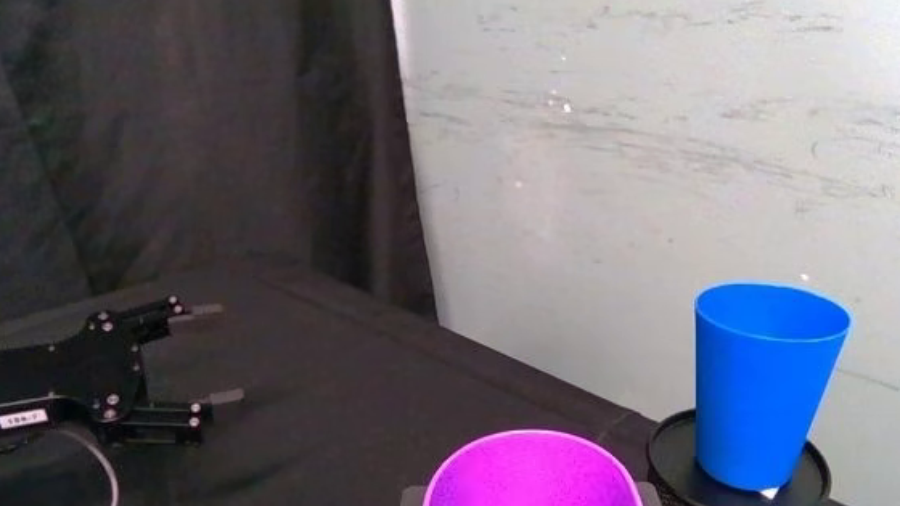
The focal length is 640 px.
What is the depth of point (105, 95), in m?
0.710
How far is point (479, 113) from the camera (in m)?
0.913
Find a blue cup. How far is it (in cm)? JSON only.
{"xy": [767, 341], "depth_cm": 24.8}
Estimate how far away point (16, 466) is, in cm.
46.4
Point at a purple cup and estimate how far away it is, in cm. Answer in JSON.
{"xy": [542, 495], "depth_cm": 16.9}
